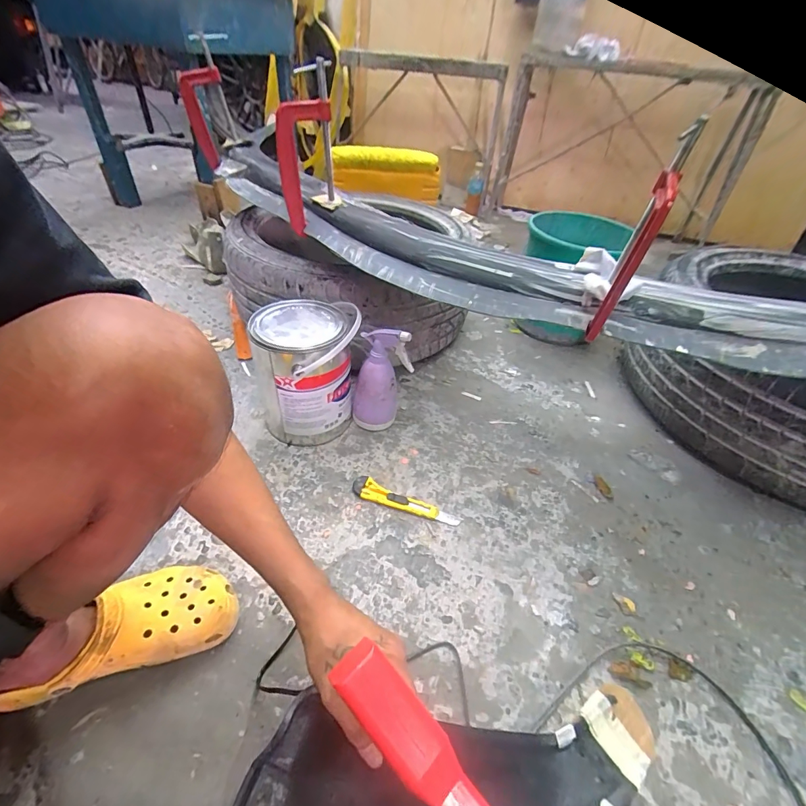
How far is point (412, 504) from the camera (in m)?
0.649
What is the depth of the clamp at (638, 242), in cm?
48.9
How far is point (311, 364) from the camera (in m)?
0.644
